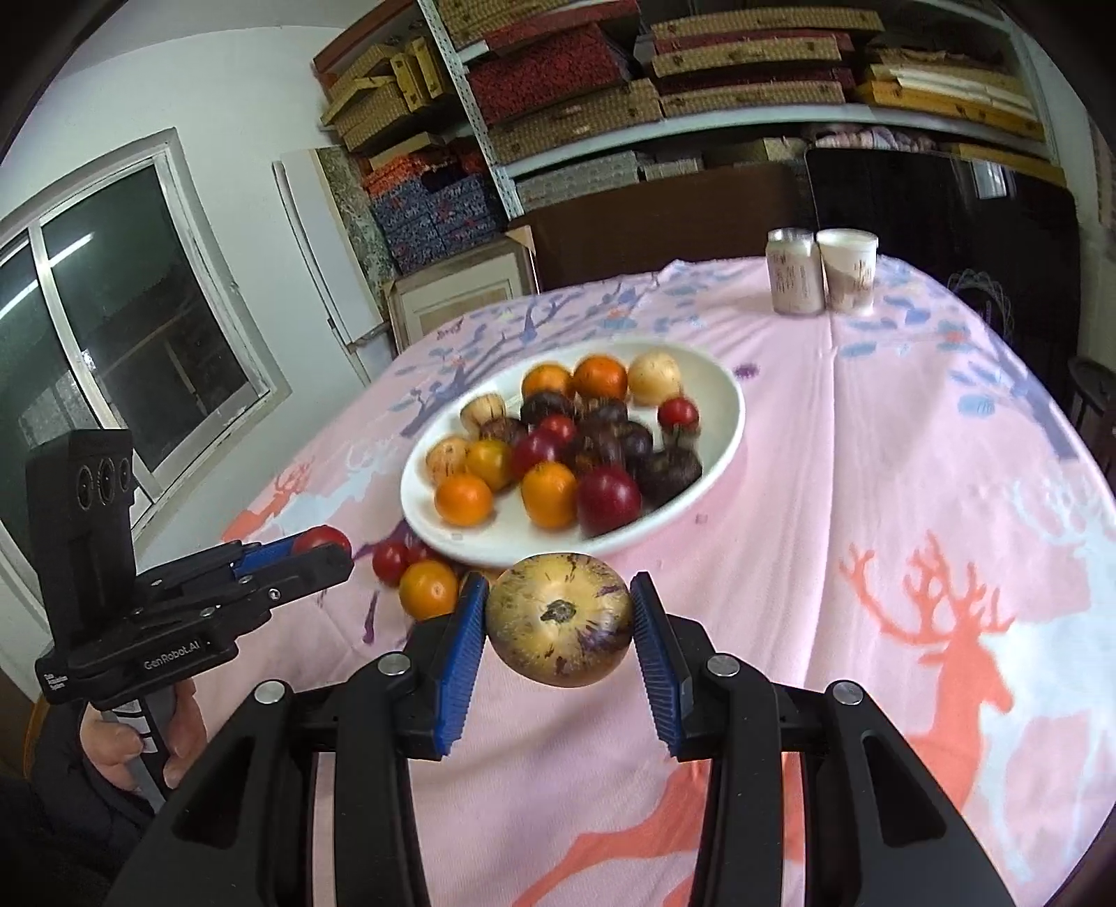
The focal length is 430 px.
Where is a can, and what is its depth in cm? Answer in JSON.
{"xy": [792, 250], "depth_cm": 36.0}
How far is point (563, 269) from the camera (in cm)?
125.3
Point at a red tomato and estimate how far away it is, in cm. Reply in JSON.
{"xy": [389, 559], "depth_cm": 27.2}
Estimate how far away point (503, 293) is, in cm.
131.5
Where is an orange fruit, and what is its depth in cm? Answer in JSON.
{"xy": [548, 489], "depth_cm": 24.9}
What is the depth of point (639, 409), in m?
0.340
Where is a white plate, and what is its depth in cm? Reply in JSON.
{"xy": [509, 536], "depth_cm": 27.4}
